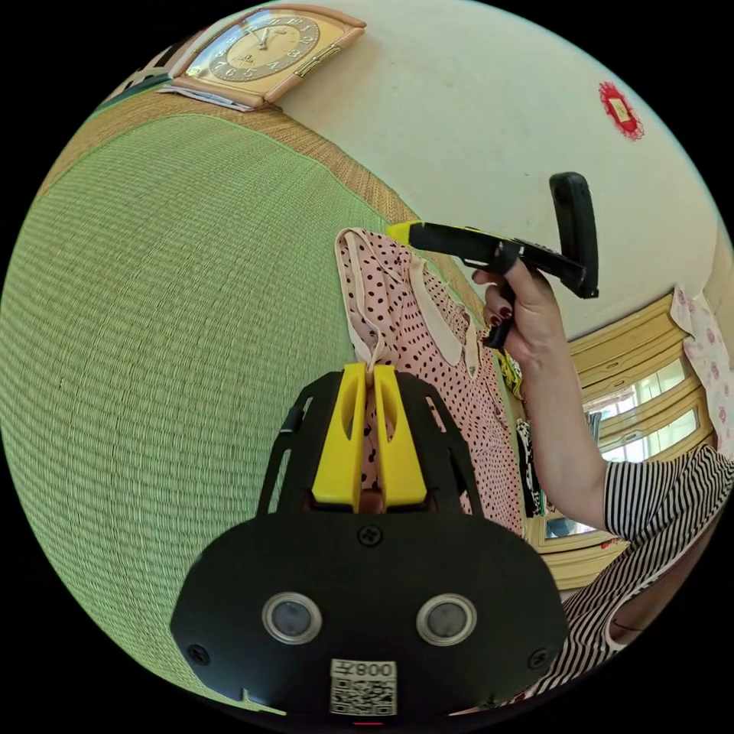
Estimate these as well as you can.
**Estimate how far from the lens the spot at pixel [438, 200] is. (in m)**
Approximately 0.546 m.

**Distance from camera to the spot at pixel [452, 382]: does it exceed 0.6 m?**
No.

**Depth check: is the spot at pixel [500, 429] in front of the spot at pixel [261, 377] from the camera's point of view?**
No.

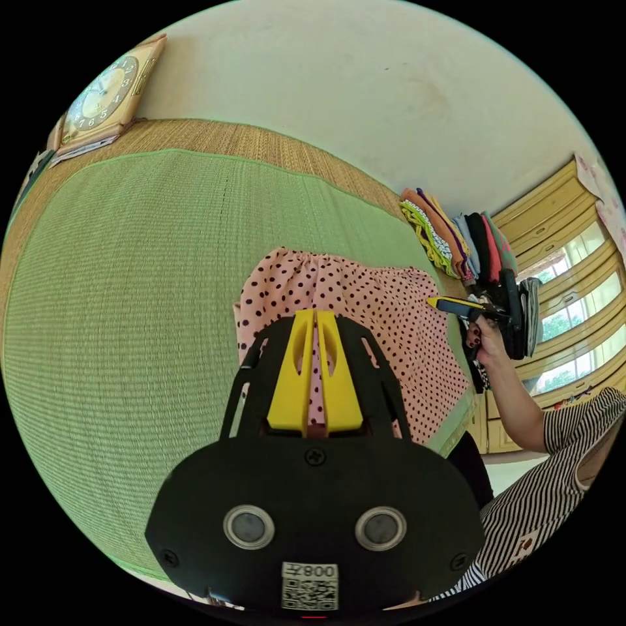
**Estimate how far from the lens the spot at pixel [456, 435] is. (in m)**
Approximately 0.350 m.

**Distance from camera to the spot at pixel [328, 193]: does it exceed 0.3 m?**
Yes.

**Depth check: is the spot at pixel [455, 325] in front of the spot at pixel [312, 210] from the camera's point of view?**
No.

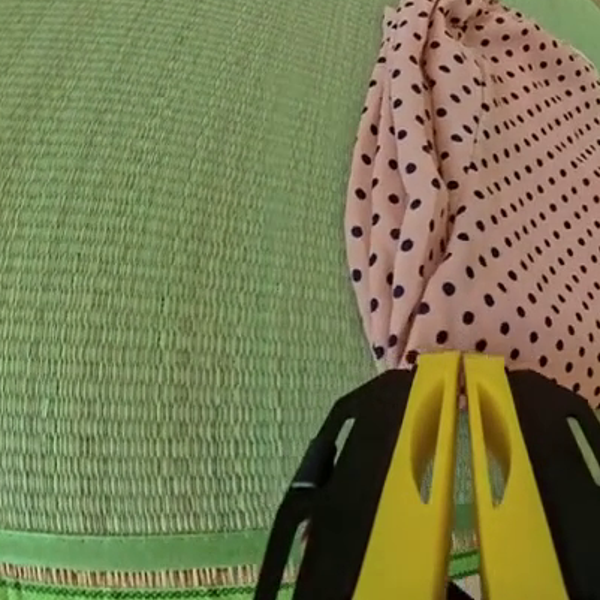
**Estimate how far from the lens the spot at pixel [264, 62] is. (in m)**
Approximately 0.261 m.

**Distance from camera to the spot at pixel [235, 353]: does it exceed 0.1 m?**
Yes.

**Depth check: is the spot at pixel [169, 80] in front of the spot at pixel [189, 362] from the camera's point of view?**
No.

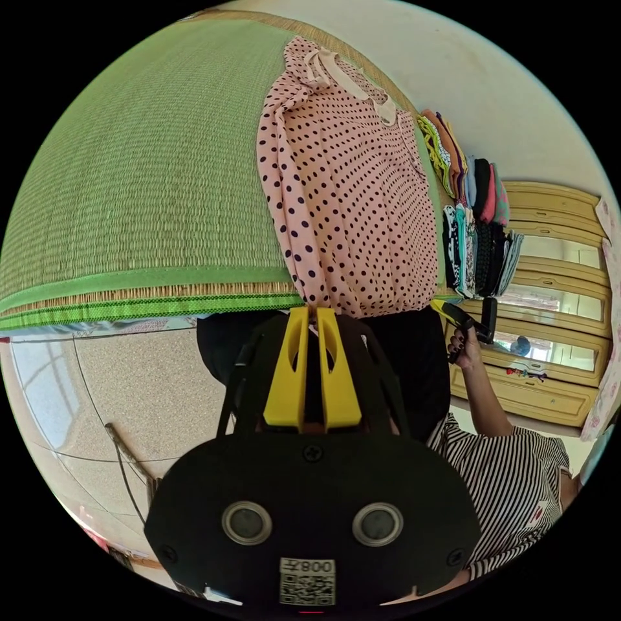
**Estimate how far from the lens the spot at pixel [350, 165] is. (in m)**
Approximately 0.223 m.

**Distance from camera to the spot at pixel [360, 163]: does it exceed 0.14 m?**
Yes.

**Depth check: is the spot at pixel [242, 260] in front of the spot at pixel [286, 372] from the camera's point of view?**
No.

